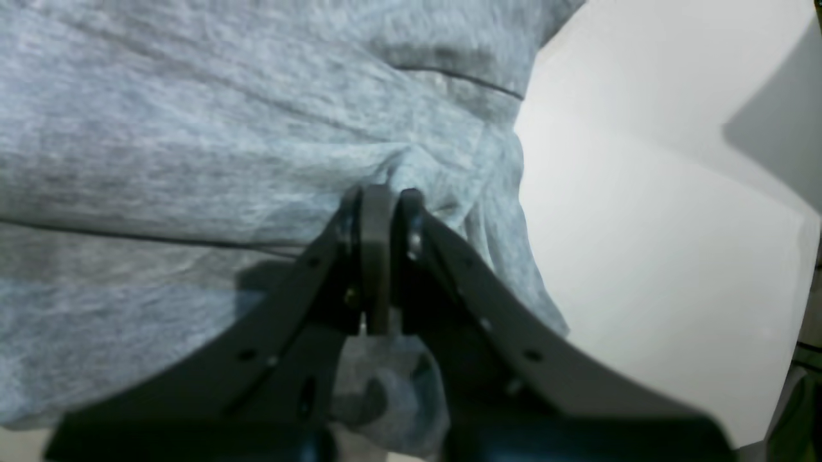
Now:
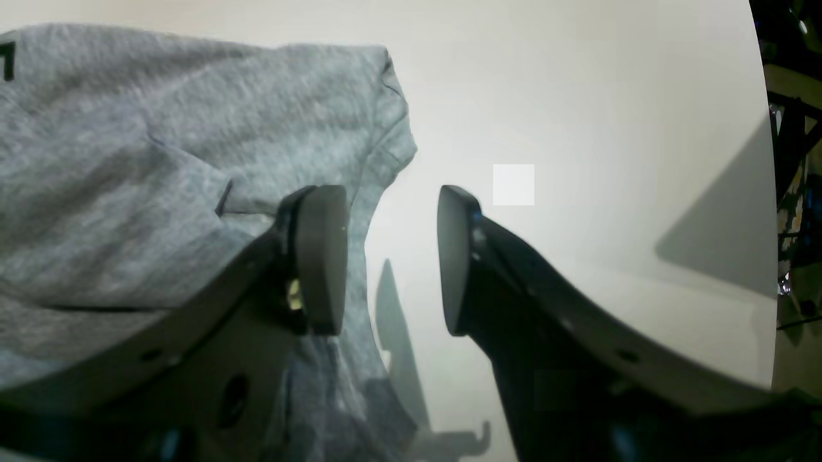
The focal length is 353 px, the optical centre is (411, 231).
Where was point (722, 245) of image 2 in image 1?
[799, 144]
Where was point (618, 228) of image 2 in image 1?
[683, 101]
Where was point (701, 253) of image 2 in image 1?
[773, 150]
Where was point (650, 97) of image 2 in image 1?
out of view
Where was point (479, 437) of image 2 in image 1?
hidden
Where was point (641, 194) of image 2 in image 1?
[719, 60]
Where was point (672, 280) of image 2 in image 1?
[732, 179]
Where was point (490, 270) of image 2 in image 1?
on the gripper
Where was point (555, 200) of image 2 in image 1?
[610, 49]
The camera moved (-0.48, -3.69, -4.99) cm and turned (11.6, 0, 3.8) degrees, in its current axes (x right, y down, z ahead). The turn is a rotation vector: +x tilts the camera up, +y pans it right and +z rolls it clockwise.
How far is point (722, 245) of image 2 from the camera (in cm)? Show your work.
In image 1: (799, 144)
Lens distortion: too large to triangulate
Depth ≈ 27.4 cm
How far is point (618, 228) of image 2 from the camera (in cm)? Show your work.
In image 1: (683, 101)
Lens distortion: small
Without the rotation = (683, 101) rotated by (-11.6, 0, -3.8) degrees = (661, 161)
Parallax in y = 161 − 228 = -67 px
Pixels from centre = 161 − 231 = -70 px
Depth = (focal length × move down − pixels from centre × move ahead) / parallax = (353 × (-3.69) − (-70) × (-4.99)) / (-67) = (-1302.57 − 349.3) / (-67) = -1651.87 / (-67) = 24.7 cm
